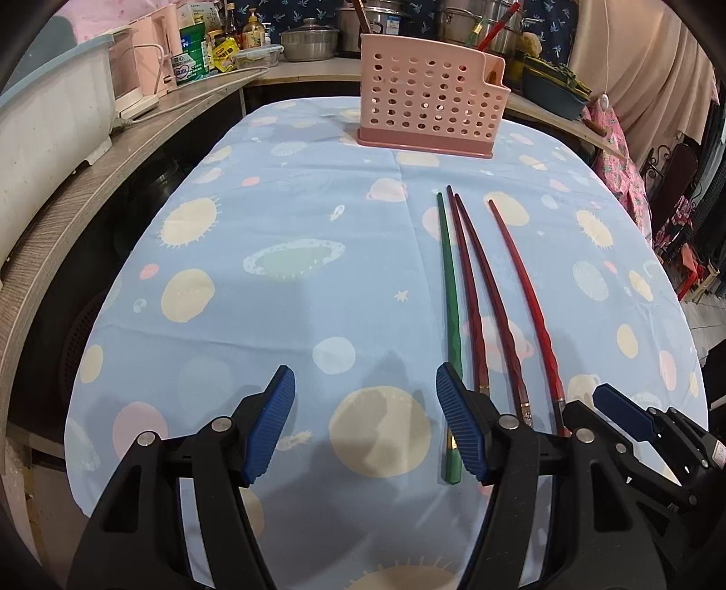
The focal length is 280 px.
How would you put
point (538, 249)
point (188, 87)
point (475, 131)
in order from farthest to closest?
point (188, 87), point (475, 131), point (538, 249)

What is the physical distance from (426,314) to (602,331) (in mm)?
164

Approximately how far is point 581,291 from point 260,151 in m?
0.382

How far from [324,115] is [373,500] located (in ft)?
1.558

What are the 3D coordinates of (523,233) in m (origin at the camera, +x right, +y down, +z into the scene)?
(0.152, -0.058, 0.230)

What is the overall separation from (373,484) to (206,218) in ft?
0.816

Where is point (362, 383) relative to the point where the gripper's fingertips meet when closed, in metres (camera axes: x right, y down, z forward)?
(-0.001, 0.015, 0.019)

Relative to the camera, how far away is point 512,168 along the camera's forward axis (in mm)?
307

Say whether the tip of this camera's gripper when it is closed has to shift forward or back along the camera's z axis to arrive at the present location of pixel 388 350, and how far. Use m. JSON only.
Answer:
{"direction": "forward", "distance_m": 0.031}

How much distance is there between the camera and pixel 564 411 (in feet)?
0.406

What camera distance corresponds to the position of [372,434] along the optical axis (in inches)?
5.25

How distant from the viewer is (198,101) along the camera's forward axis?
300 mm

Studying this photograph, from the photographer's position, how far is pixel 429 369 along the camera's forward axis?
155 millimetres

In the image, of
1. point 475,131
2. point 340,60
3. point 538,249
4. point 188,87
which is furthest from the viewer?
point 340,60

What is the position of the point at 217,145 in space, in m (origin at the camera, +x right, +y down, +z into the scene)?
(-0.212, -0.215, 0.321)

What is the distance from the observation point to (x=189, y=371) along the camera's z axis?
5.68 inches

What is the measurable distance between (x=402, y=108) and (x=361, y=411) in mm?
310

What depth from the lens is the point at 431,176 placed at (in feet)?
0.886

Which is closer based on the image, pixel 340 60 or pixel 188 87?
pixel 188 87

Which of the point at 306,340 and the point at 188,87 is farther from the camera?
the point at 188,87

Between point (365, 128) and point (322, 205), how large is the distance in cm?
14.4

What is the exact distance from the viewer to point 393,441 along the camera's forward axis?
131mm

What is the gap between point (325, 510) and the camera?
0.353 ft

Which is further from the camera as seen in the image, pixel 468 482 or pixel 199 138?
pixel 199 138

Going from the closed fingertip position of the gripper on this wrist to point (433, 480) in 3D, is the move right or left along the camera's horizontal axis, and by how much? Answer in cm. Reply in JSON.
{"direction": "right", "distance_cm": 3.6}

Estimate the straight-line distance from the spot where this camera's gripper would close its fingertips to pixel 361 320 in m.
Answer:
0.046

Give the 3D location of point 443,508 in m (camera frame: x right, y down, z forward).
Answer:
(0.041, 0.111, 0.109)
